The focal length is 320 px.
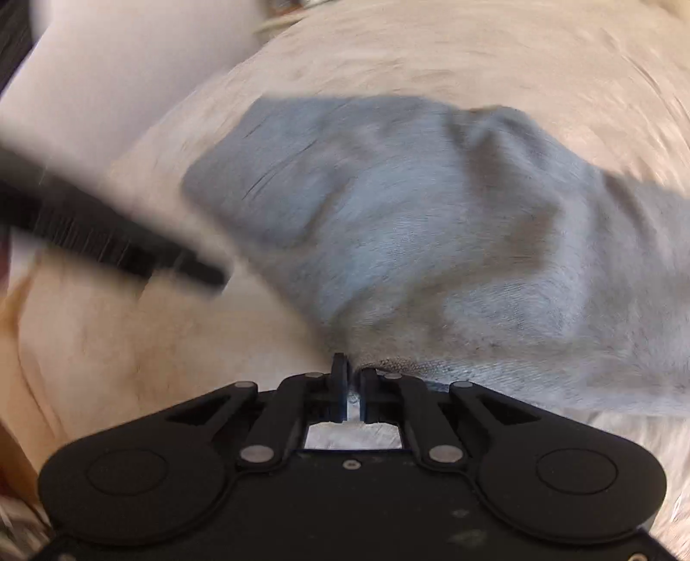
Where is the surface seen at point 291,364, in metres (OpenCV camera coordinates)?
(-0.032, 0.040, 0.159)

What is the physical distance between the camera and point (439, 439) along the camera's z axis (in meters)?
0.062

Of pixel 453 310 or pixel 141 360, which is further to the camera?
pixel 141 360

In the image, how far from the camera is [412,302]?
0.471 ft

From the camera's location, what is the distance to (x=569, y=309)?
134 mm

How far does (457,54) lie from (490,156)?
9.76 inches

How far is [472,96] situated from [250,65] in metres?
0.396

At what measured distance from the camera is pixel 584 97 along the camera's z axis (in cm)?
23.4

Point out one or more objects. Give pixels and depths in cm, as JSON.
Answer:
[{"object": "pants", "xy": [431, 241], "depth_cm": 16.6}]

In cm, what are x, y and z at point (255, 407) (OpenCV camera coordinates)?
(-2.7, 3.3, 8.1)

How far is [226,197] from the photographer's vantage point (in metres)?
0.232

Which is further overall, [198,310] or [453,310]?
[198,310]

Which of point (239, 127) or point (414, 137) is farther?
point (239, 127)

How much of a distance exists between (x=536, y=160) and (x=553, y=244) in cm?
7.6

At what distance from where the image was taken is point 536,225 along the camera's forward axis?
0.155 metres

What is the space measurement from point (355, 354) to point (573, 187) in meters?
0.175

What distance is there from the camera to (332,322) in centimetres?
15.6

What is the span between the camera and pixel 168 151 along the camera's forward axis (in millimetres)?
326
